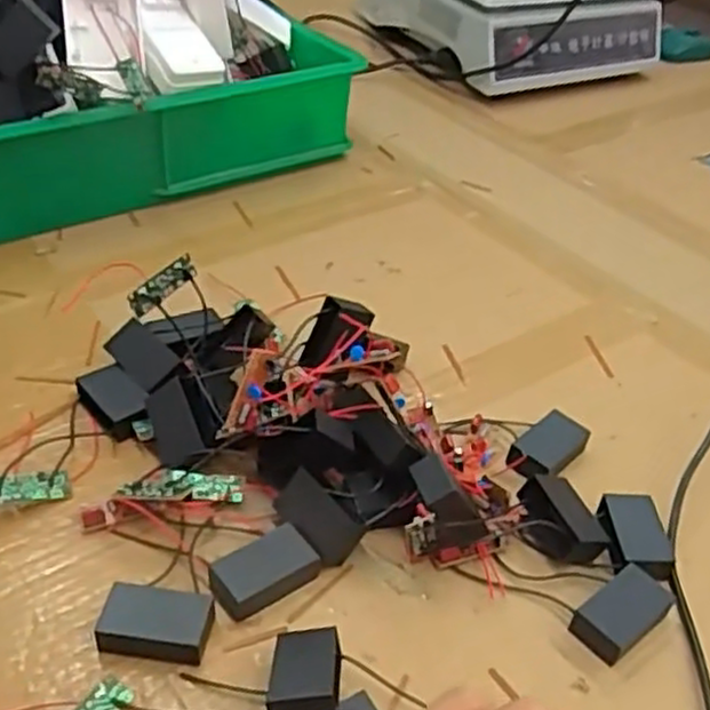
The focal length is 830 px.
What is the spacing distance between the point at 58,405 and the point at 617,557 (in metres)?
0.342

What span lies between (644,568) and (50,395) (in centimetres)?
36.6

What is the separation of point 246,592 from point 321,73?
1.652 ft

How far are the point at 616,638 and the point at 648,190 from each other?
1.827 ft

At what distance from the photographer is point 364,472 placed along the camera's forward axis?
466 mm

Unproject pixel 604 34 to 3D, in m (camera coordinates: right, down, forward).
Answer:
(0.304, -0.388, 1.023)

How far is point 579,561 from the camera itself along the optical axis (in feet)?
1.437

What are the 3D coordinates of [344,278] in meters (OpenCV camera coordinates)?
(-0.007, -0.059, 0.648)

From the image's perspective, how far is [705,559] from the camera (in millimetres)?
444

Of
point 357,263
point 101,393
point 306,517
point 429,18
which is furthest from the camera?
point 429,18

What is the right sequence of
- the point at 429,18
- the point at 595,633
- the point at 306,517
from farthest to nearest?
the point at 429,18, the point at 306,517, the point at 595,633

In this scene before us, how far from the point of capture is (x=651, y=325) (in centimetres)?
62.7

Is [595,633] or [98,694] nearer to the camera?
[98,694]

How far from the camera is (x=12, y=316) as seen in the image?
1.910 feet

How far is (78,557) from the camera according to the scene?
1.397ft

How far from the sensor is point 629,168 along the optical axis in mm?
871

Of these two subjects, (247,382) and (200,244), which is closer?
(247,382)

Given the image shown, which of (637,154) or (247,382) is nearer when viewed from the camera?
(247,382)

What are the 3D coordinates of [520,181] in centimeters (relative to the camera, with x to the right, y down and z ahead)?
(16.3, -16.9, 81.7)

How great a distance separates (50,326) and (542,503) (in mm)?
352

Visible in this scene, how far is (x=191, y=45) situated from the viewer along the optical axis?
67.9 centimetres

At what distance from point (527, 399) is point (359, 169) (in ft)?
1.111

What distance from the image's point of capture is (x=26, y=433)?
0.488 m
